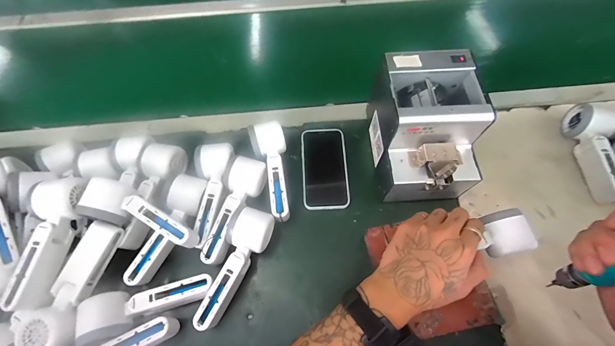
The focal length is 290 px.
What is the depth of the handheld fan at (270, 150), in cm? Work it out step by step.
Opposite edges: (259, 123), (287, 220)
Real size across the view ≈ 16.2 cm
Size in the image = √((287 − 259)² + (220 − 123)²) = 101 px
Depth = focal length × real size ÷ size in the image = 290 × 16.2 ÷ 101 = 46.5 cm
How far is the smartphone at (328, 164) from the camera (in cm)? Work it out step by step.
Opposite edges: (323, 129), (327, 209)
Real size across the view ≈ 13.7 cm
Size in the image = √((327 − 323)² + (209 − 129)²) = 80 px
Depth = focal length × real size ÷ size in the image = 290 × 13.7 ÷ 80 = 49.7 cm
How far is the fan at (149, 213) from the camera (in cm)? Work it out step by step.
Opposite edges: (92, 178), (189, 247)
Real size across the view ≈ 16.1 cm
Size in the image = √((189 − 92)² + (247 − 178)²) = 119 px
Depth = focal length × real size ÷ size in the image = 290 × 16.1 ÷ 119 = 39.2 cm
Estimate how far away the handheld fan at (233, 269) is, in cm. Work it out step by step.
Opposite edges: (261, 211), (208, 329)
Real size across the view ≈ 18.3 cm
Size in the image = √((261 − 208)² + (329 − 211)²) = 129 px
Depth = focal length × real size ÷ size in the image = 290 × 18.3 ÷ 129 = 41.1 cm
